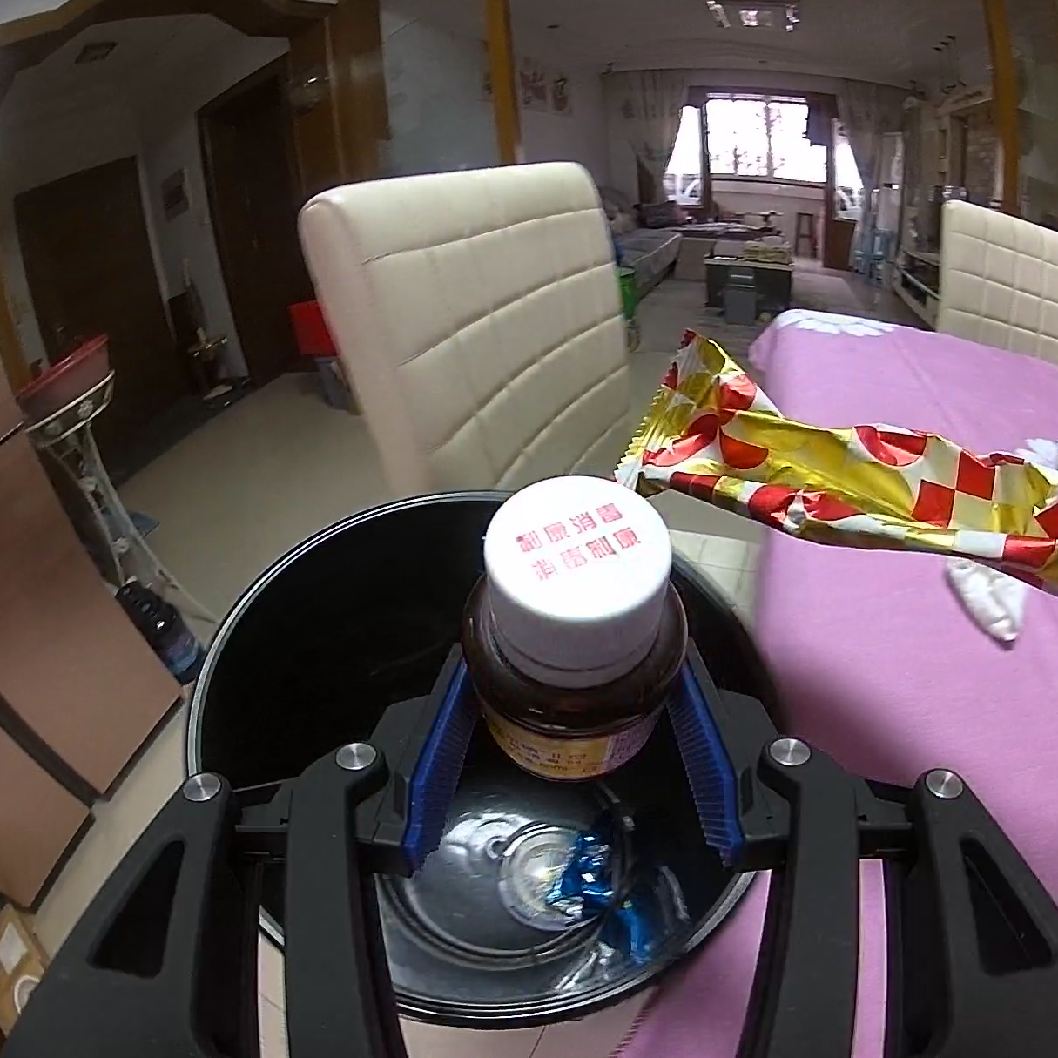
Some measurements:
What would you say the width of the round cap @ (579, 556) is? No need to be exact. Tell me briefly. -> The width across the round cap @ (579, 556) works out to 26 millimeters.
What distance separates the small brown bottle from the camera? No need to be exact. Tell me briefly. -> The camera is separated from the small brown bottle by 75 millimeters.
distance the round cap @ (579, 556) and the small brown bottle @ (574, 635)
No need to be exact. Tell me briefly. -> The round cap @ (579, 556) and the small brown bottle @ (574, 635) sit about 12 millimeters from each other.
